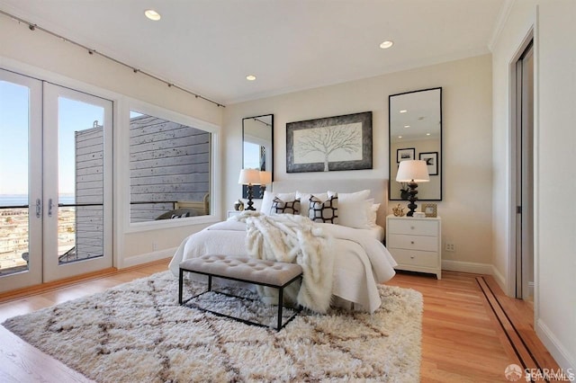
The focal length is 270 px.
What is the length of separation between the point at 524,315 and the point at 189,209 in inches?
184

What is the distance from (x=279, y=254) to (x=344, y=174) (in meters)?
2.37

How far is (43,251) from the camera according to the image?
2936 mm

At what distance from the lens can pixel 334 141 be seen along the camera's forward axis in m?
4.31

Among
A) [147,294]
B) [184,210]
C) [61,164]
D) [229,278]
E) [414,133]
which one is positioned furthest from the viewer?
[184,210]

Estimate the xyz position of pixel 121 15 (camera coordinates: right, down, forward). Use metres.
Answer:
(-1.72, -1.82, 2.76)

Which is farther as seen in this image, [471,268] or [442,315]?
[471,268]

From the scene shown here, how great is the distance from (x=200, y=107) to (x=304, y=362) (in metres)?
4.59

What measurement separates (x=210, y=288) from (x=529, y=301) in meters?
3.01

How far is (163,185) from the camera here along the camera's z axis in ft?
15.3

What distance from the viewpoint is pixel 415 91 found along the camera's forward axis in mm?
3770

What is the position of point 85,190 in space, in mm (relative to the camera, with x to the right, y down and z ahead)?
(-2524, -17, 3320)

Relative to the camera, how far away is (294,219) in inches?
105

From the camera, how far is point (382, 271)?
228cm

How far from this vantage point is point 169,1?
2551 mm

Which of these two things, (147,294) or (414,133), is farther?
(414,133)

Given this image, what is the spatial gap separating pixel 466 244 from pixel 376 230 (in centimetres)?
124

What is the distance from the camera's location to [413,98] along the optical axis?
148 inches

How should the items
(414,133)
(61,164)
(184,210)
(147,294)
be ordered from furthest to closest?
(184,210) > (414,133) > (61,164) > (147,294)

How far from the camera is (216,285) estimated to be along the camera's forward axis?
110 inches

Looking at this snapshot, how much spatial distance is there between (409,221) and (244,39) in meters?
3.00

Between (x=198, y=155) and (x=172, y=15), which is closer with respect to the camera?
(x=172, y=15)

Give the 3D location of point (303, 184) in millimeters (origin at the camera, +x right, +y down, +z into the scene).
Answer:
(259, -111, 4383)
